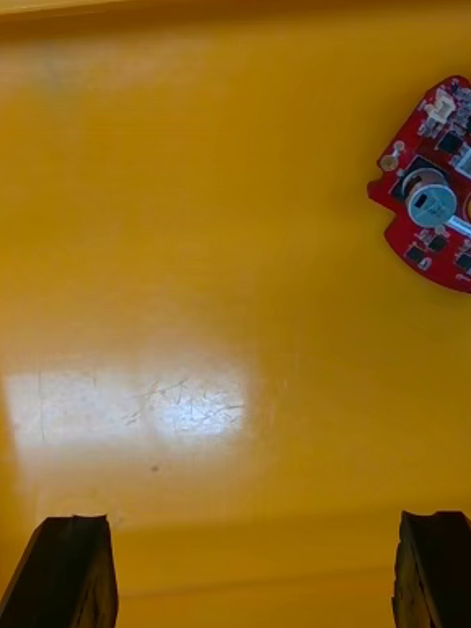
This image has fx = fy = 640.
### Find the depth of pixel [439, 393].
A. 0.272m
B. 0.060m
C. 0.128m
A. 0.272m

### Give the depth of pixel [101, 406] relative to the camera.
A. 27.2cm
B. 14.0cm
A. 27.2cm

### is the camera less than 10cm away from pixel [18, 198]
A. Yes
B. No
B. No

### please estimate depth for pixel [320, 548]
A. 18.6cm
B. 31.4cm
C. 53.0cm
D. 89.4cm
B. 31.4cm

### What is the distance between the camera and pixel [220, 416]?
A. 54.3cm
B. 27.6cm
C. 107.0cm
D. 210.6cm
B. 27.6cm

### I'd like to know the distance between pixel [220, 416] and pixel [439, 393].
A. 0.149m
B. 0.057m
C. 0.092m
C. 0.092m

